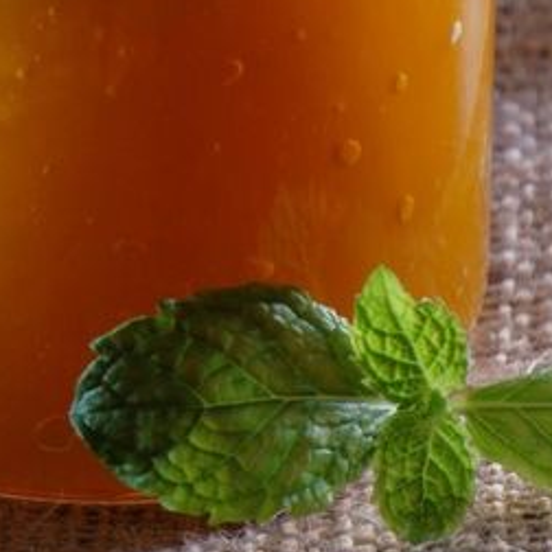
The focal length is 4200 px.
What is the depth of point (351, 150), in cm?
35.5
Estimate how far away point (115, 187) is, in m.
0.349
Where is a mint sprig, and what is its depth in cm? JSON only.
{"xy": [386, 412], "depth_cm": 34.9}
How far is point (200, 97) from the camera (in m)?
0.348
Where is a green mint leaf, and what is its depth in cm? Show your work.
Pixel: (231, 404)
Opposite edges: (75, 397), (391, 410)
Size in the image = sqrt((391 - 75)^2 + (410 - 397)^2) = 316 px
True size: about 2.6 cm
Depth = focal length * true size / size in the image = 4200 * 2.6 / 316 = 34.6 cm
